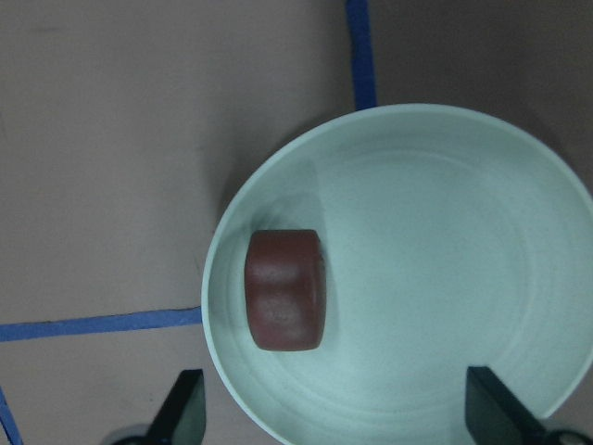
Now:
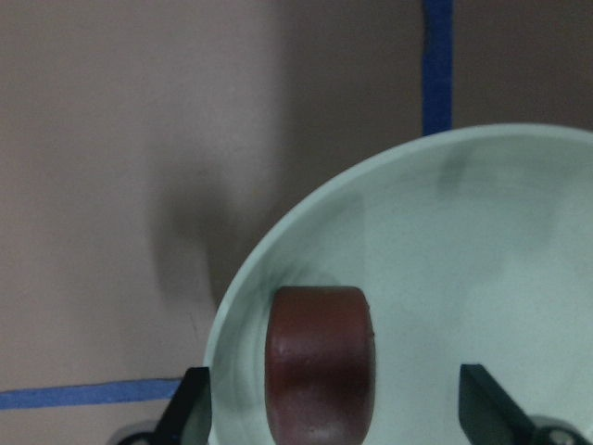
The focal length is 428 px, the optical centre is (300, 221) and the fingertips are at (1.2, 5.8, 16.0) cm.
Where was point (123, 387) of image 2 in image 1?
[145, 317]
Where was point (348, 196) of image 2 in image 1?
[303, 161]
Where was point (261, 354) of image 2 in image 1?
[242, 279]
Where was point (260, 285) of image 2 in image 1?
[241, 230]
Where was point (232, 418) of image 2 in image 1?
[226, 333]
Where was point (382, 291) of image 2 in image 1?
[335, 235]
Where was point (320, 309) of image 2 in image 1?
[282, 242]
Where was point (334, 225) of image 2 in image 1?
[294, 184]
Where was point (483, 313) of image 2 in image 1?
[413, 252]
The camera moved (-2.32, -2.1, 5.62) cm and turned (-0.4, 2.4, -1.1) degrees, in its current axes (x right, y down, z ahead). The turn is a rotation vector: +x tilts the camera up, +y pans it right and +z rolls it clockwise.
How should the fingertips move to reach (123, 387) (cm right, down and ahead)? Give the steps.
Match in image 1: (145, 317)
Lens distortion: small
Corrected for the turn = (145, 317) rotated by (0.4, -2.4, 1.1) degrees = (123, 312)
Shift in y = 312 - 387 = -75 px
Pixels from centre = 312 - 221 = 91 px
Depth = (focal length · move down - pixels from centre · move ahead) / shift = (428 · (-2.1) - 91 · 5.62) / (-75) = (-898.8 - 511.42) / (-75) = -1410.22 / (-75) = 18.8 cm
Right of the camera = (x - centre x) · depth / focal length = (123 - 300) · 18.8 / 428 = -7.8 cm
Down from the camera = (y - centre y) · depth / focal length = (387 - 221) · 18.8 / 428 = 7.3 cm
Offset = (right, down, depth) - fingertips = (-7.8, 7.3, 18.8) - (1.2, 5.8, 16.0) = (-9.0, 1.5, 2.8) cm
Between the fingers? no
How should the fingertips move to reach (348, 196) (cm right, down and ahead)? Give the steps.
Match in image 1: (303, 161)
Lens distortion: small
Corrected for the turn = (303, 161) rotated by (0.4, -2.4, 1.1) degrees = (286, 158)
Shift in x = 286 - 348 = -62 px
Pixels from centre = 286 - 300 = -14 px
Depth = (focal length · move right - pixels from centre · move ahead) / shift = (428 · (-2.32) - (-14) · 5.62) / (-62) = (-992.96 - (-78.68)) / (-62) = -914.28 / (-62) = 14.7 cm
Right of the camera = (x - centre x) · depth / focal length = (348 - 300) · 14.7 / 428 = 1.6 cm
Down from the camera = (y - centre y) · depth / focal length = (196 - 221) · 14.7 / 428 = -0.9 cm
Offset = (right, down, depth) - fingertips = (1.6, -0.9, 14.7) - (1.2, 5.8, 16.0) = (0.4, -6.7, -1.3) cm
Between the fingers? no
